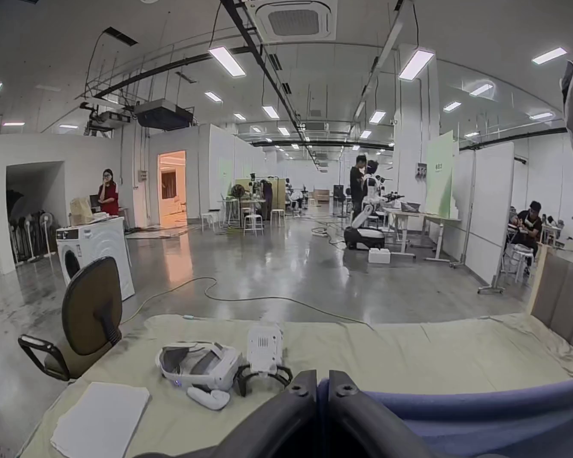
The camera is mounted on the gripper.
### Which has the larger distance to the camera, the point at (172,174) or the point at (375,247)?
The point at (172,174)

### How far from the camera would you say the point at (116,239) is?
Approximately 2.09 meters

### Distance, the point at (183,301) to the point at (172,174)?
Approximately 5.70 meters

